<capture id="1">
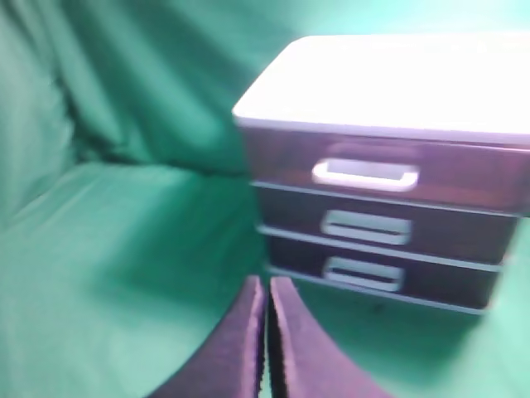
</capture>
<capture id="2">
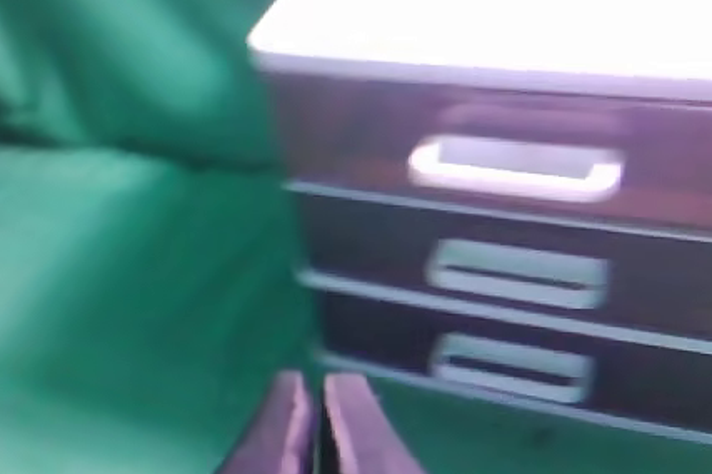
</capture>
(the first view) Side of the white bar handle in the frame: right.
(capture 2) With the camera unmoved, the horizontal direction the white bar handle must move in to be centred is left.
